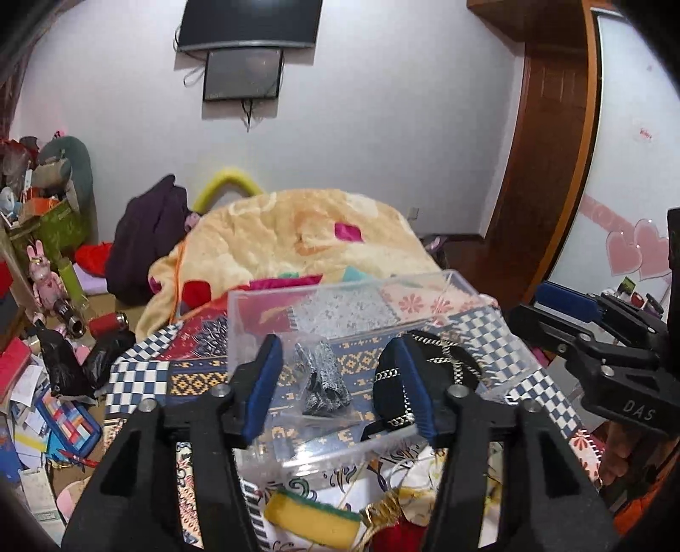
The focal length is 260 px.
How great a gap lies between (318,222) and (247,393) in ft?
2.237

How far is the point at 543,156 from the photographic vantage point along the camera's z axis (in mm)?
1410

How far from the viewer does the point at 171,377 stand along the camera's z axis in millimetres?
217

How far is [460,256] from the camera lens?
78.44 inches

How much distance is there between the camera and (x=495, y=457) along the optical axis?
0.550 ft

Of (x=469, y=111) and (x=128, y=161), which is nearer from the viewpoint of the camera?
(x=128, y=161)

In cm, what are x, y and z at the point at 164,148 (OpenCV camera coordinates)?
(-94.9, -67.6, 105.2)

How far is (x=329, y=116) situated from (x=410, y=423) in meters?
1.498

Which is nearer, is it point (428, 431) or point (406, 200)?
point (428, 431)

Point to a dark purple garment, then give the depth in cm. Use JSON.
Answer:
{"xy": [148, 237], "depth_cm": 58.0}

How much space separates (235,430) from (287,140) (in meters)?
1.483

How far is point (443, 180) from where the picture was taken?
1.780 m

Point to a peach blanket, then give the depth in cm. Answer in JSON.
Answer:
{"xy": [297, 237], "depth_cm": 69.9}

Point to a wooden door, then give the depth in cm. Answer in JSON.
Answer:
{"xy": [548, 148], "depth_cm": 134.3}

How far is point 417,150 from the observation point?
1.575 meters

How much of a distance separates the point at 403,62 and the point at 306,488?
1840mm

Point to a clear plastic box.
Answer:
(340,297)

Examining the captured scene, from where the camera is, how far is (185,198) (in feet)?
2.443

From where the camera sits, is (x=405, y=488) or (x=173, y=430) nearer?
(x=173, y=430)

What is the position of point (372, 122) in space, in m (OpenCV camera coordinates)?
(0.196, -0.916, 1.376)

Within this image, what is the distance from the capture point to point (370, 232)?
77.5 centimetres
